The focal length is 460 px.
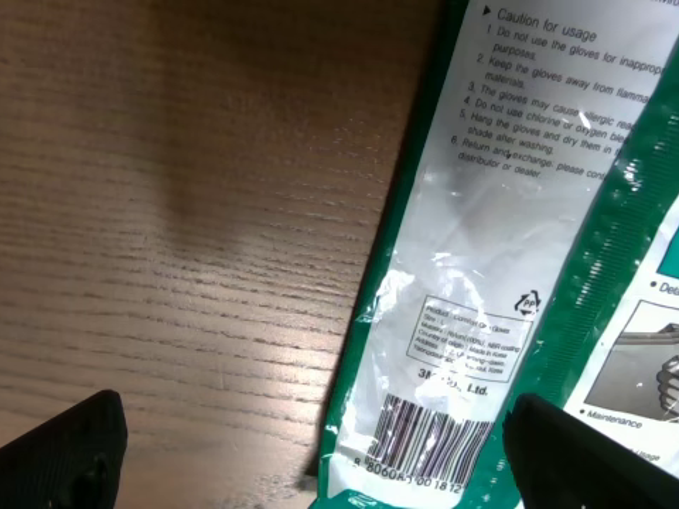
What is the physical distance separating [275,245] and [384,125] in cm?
4.7

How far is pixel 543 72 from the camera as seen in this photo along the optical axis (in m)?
0.12

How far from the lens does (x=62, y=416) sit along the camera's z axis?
0.08 meters

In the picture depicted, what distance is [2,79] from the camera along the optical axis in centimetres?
11.7

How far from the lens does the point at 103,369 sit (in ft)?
0.49

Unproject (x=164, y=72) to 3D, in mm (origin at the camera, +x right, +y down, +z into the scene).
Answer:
(-47, -49, 120)

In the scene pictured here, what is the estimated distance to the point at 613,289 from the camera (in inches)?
5.38

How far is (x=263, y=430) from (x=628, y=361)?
0.12 meters

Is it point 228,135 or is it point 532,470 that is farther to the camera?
point 228,135

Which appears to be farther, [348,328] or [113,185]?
[348,328]

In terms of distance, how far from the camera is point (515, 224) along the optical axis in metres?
0.13

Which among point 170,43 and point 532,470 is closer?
point 532,470

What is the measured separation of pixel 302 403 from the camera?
0.517ft

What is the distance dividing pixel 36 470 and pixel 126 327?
3.21 inches

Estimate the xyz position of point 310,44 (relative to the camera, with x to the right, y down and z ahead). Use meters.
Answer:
(-0.008, -0.055, 0.120)

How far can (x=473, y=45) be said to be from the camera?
0.12 metres

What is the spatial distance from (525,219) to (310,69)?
72 millimetres

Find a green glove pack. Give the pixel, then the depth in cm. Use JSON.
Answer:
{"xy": [522, 255], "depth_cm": 13.3}
